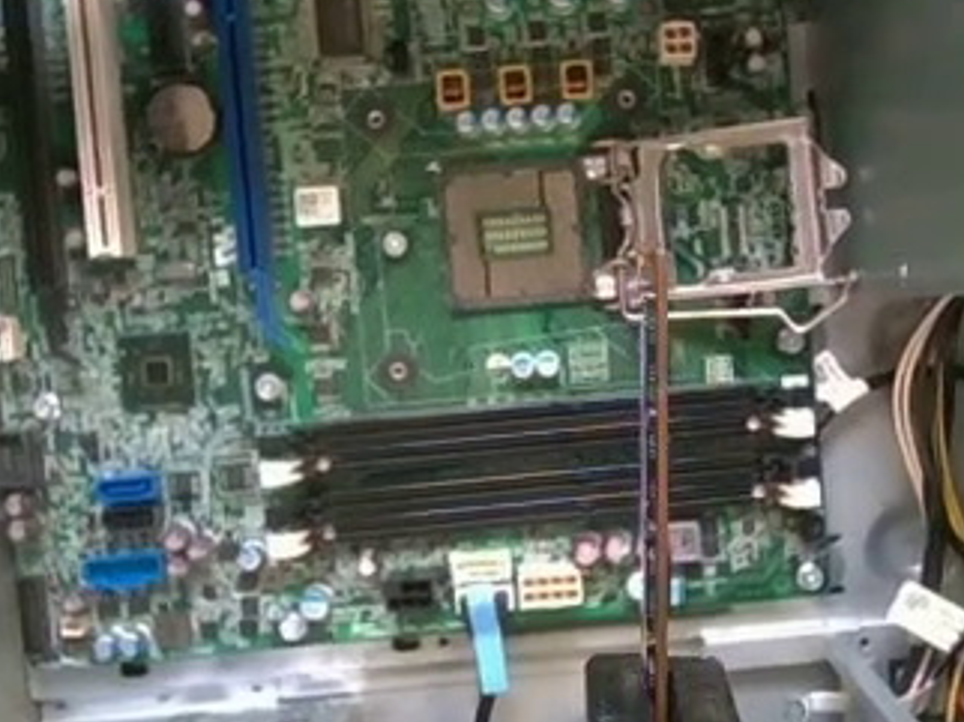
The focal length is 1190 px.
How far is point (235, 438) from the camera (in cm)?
35.3
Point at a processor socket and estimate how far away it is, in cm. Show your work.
Pixel: (513, 229)
Endpoints: (448, 241), (583, 232)
Apparent size = sqrt((583 - 448)**2 + (241 - 232)**2) = 135 px
Actual size ~ 4.0 cm
Depth = focal length * actual size / apparent size = 1190 * 4.0 / 135 = 35.3 cm
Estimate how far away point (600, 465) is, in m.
0.351
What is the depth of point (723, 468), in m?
0.352
